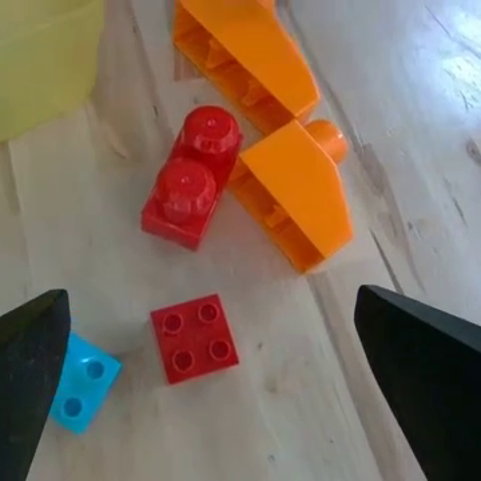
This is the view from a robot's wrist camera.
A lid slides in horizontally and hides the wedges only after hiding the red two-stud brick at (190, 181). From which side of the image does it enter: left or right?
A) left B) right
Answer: A)
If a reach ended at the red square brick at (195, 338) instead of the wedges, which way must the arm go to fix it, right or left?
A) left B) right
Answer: B)
